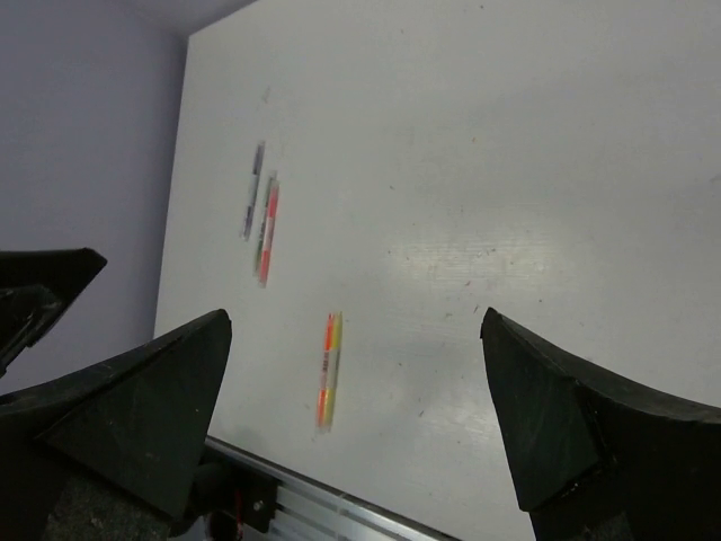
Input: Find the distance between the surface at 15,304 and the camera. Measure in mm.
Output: 200
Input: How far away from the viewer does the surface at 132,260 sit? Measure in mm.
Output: 800
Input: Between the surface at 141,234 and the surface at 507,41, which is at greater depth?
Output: surface at 141,234
